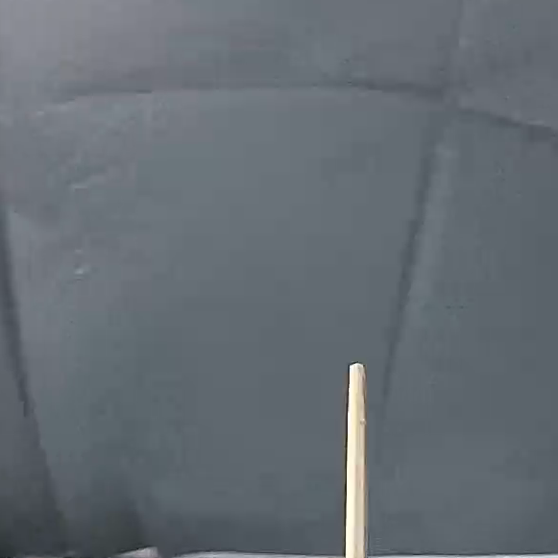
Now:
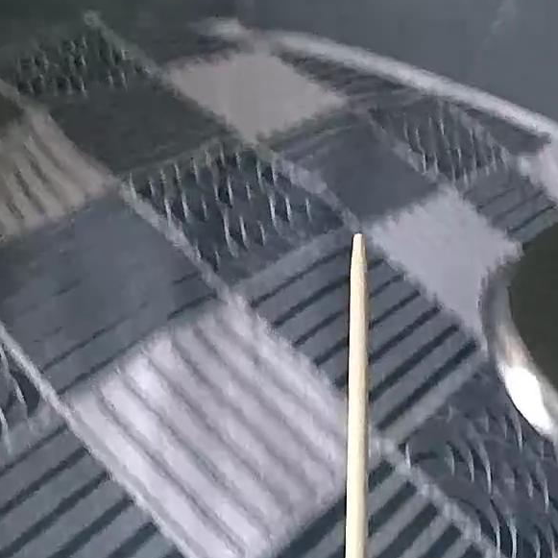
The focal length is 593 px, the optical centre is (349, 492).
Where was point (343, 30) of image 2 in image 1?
[239, 542]
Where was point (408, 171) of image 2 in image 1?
out of view
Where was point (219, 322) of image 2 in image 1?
out of view
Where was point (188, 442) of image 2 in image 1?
out of view
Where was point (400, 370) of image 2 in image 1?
out of view
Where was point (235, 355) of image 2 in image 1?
out of view
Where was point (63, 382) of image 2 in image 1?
out of view
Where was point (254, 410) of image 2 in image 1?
out of view
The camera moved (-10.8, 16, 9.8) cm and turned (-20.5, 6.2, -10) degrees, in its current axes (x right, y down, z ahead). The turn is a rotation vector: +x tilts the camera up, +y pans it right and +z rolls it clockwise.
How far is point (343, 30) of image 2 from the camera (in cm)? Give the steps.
Match in image 1: (239, 542)
Lens distortion: too large to triangulate
Depth by eye: about 28.4 cm
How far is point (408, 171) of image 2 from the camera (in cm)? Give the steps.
Match in image 1: out of view, so can't triangulate
Depth by eye: about 27.2 cm
